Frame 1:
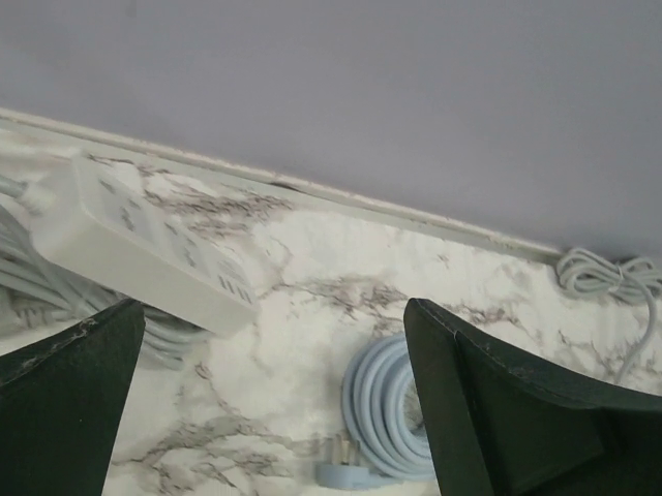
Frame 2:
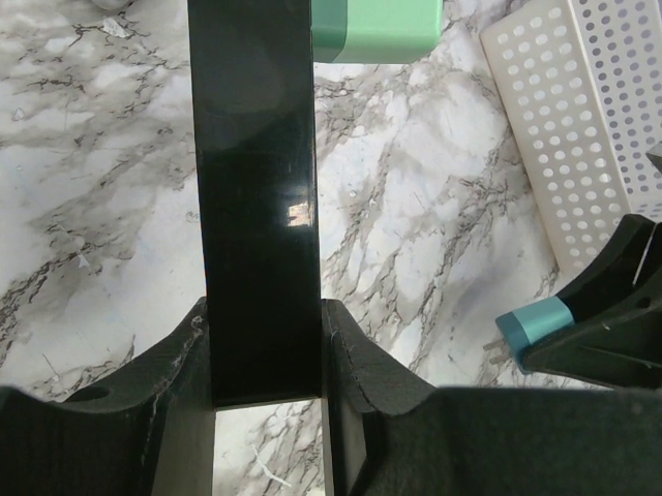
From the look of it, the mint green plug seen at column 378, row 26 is 140 millimetres from the camera.
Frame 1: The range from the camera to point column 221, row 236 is 359 millimetres.
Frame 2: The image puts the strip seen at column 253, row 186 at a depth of 116 millimetres.
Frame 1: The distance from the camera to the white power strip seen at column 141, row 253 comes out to 215 millimetres.
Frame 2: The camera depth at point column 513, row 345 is 322 millimetres.
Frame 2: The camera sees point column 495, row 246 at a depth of 431 millimetres.
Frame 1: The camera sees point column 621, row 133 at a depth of 354 millimetres.
